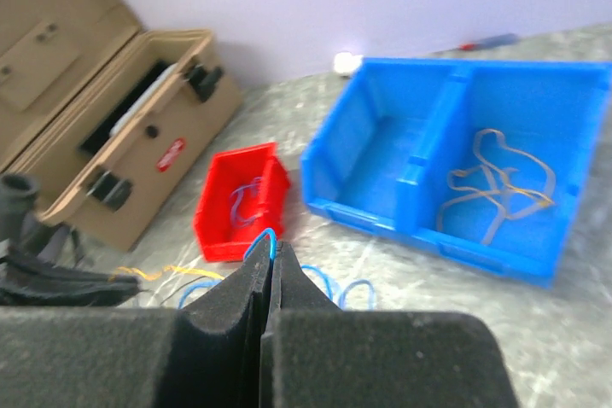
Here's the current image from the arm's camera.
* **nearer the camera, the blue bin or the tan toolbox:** blue bin
